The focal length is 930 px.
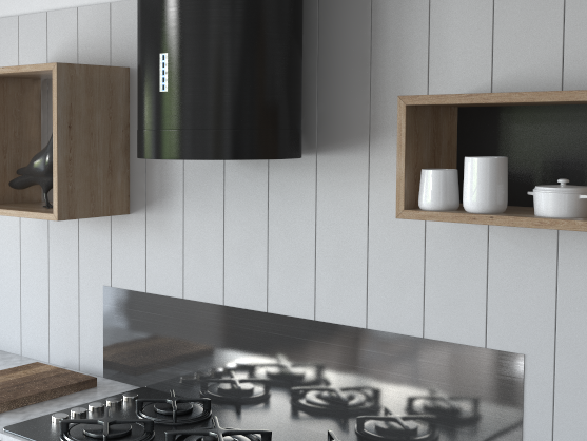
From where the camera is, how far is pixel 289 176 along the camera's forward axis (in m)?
2.49

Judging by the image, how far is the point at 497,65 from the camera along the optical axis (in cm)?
215

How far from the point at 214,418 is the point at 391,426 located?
445 millimetres

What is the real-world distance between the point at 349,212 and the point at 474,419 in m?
0.57

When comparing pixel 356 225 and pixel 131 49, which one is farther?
pixel 131 49

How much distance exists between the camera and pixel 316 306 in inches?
97.4

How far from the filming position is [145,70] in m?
2.21

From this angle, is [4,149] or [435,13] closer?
[435,13]

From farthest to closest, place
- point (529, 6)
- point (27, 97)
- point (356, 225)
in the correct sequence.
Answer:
point (27, 97) → point (356, 225) → point (529, 6)

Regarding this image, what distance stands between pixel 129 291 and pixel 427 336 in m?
1.00

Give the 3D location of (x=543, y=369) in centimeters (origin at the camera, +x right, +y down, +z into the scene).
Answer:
(54, 32, 215)

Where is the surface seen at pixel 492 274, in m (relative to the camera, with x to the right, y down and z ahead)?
(0.44, 0.12, 2.20)

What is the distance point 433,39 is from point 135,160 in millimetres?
1019

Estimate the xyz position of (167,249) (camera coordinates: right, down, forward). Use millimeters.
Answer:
(-376, 87, 2764)

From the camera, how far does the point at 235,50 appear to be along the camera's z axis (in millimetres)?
2130

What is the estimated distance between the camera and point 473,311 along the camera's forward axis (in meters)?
2.23

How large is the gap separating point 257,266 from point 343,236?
0.94 ft

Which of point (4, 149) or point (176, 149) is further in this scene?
point (4, 149)

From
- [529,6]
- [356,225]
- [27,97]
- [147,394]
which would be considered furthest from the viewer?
[27,97]

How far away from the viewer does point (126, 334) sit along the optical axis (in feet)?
9.47

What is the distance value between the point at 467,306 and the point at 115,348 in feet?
3.91

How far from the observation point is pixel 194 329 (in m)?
2.72

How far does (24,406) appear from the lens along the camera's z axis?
2.62 metres
